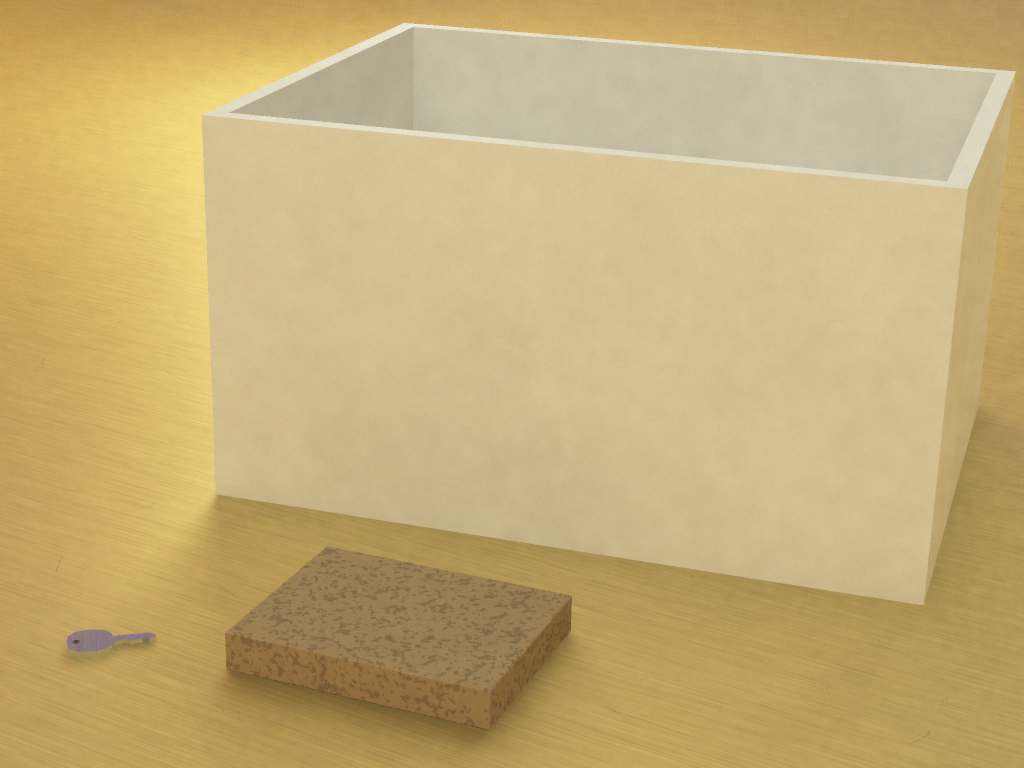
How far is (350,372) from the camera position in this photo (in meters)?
1.051

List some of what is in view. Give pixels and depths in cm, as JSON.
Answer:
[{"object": "box", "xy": [402, 636], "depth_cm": 90.6}]

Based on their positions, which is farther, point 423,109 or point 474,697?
point 423,109

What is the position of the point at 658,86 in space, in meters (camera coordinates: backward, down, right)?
(-1.244, -0.191, 0.094)

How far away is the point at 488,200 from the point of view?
0.992 meters

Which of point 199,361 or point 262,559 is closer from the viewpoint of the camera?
point 262,559

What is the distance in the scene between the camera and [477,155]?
0.986m

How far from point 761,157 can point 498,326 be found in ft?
0.991

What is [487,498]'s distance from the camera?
105.0 centimetres

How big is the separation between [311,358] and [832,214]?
0.977ft

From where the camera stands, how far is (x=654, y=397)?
39.36 inches

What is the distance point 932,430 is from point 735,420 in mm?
99

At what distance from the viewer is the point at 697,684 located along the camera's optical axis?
0.911m

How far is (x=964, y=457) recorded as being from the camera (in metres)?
1.178

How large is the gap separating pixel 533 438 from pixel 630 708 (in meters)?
0.190

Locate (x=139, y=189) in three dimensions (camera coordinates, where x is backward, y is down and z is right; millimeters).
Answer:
(-1722, -173, -332)

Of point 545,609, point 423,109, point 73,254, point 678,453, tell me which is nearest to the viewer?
point 545,609

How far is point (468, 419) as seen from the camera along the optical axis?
1.038m
